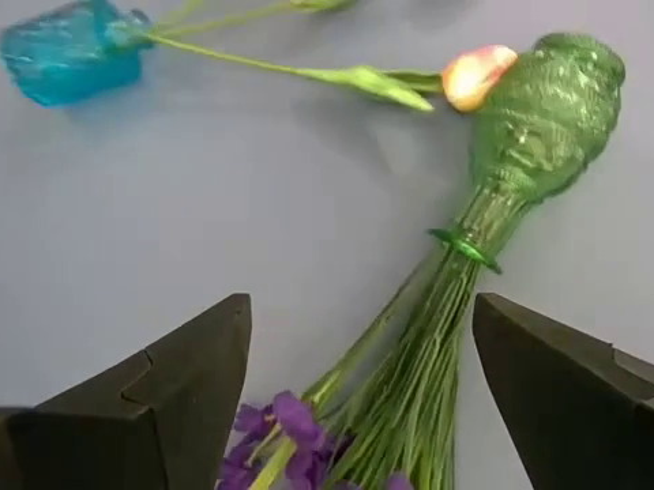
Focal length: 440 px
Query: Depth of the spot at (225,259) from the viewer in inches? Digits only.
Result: 12.9
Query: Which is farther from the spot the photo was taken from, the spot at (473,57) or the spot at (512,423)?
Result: spot at (473,57)
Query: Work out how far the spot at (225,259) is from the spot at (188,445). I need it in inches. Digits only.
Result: 10.4
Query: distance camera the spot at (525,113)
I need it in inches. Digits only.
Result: 9.3
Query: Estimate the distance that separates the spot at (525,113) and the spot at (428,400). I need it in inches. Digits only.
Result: 6.5
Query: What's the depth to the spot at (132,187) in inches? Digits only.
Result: 14.0
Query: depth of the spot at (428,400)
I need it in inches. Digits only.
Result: 9.6
